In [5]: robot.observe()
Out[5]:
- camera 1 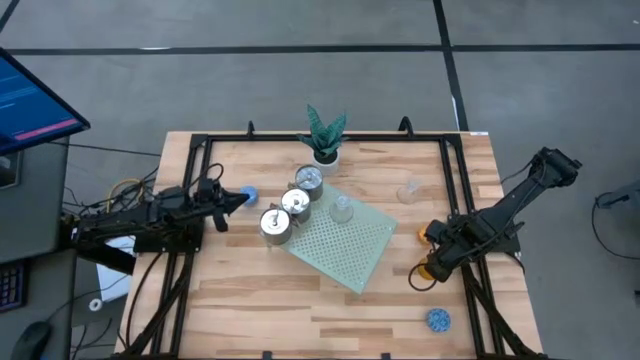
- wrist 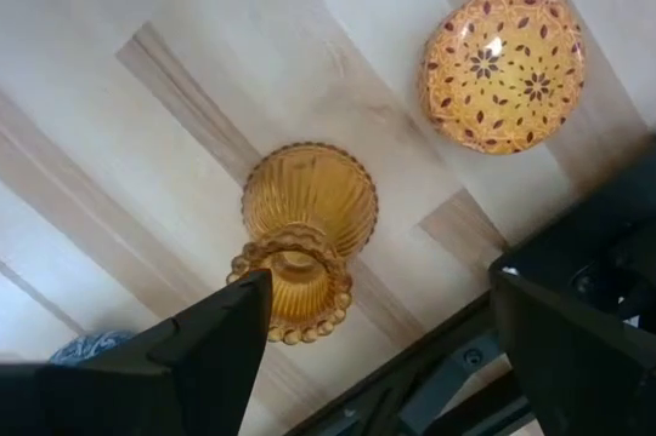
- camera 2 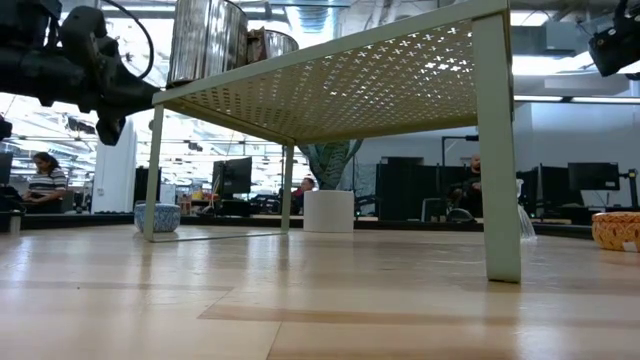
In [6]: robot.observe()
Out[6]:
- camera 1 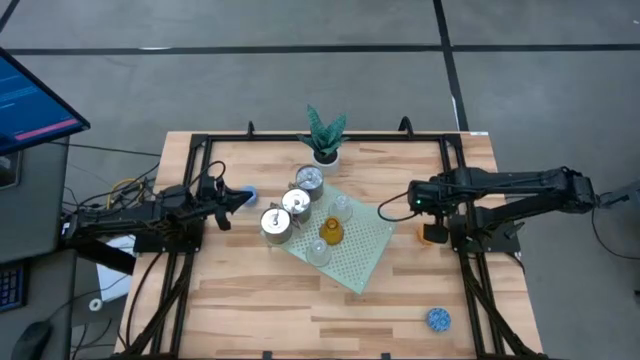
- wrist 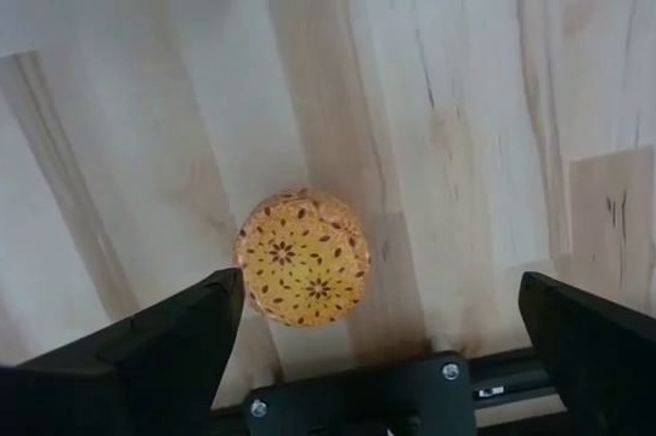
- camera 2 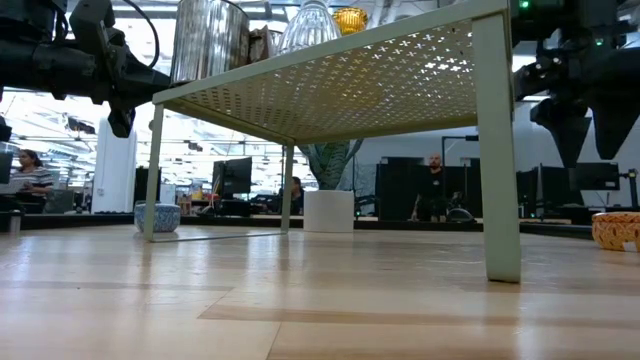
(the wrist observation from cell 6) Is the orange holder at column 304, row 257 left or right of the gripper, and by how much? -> 0.029 m left
